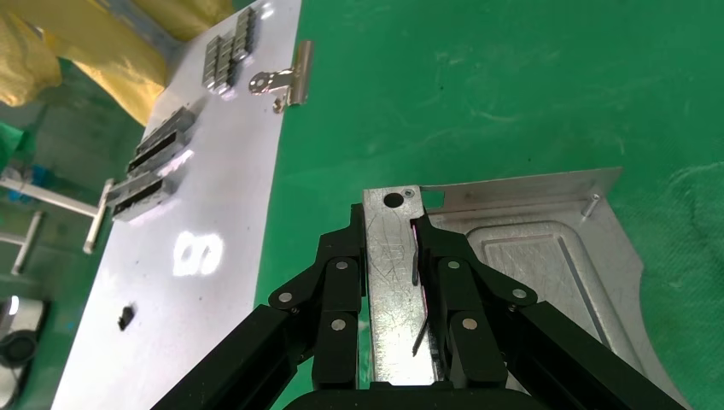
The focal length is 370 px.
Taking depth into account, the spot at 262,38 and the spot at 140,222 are 371 millimeters apart.
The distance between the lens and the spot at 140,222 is 608 millimeters.
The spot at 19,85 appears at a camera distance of 575 millimeters.
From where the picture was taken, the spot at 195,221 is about 533 millimeters away.
